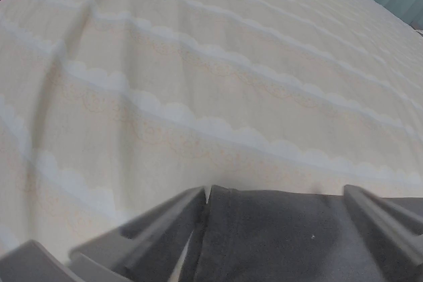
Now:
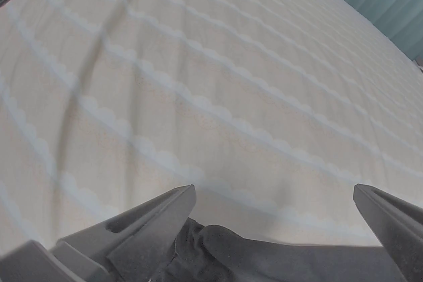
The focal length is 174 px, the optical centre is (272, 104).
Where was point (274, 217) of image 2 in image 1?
[327, 172]
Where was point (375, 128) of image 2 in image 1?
[397, 77]
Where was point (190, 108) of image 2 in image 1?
[199, 56]
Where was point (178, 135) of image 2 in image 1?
[189, 84]
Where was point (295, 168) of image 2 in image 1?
[335, 113]
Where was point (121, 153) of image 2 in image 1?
[115, 112]
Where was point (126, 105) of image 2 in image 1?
[121, 59]
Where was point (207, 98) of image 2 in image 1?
[218, 46]
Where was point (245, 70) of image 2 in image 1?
[254, 21]
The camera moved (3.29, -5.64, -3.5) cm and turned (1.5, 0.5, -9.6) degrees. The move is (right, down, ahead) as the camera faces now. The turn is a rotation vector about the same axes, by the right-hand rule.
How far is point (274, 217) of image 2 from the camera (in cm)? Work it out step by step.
Match in image 1: (327, 172)
Lens distortion: too large to triangulate
Depth ≈ 17.0 cm
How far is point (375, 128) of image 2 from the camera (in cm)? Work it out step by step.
Match in image 1: (397, 77)
Lens distortion: too large to triangulate
Depth ≈ 34.3 cm
